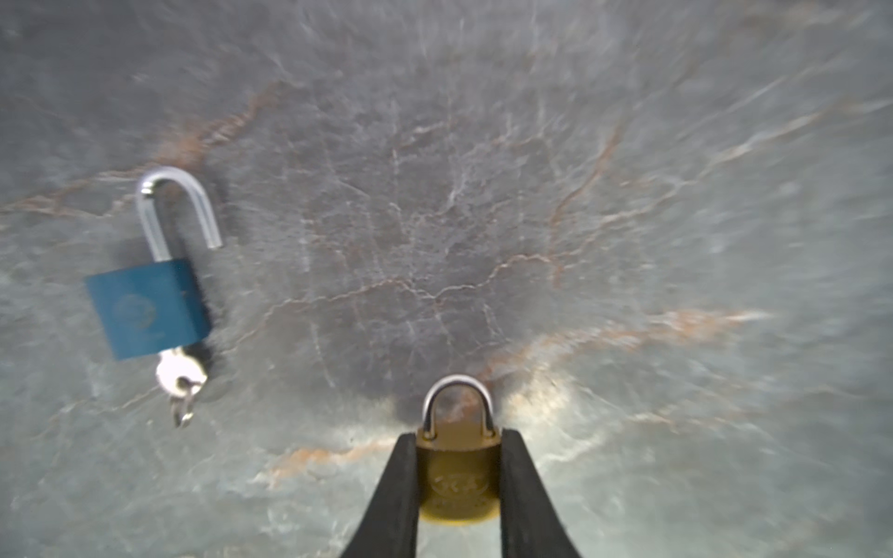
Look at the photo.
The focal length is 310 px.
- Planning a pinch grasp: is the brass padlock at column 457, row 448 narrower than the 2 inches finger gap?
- Yes
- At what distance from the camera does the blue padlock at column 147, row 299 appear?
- 0.091 meters
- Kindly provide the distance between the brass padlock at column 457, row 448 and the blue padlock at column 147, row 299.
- 0.097 meters
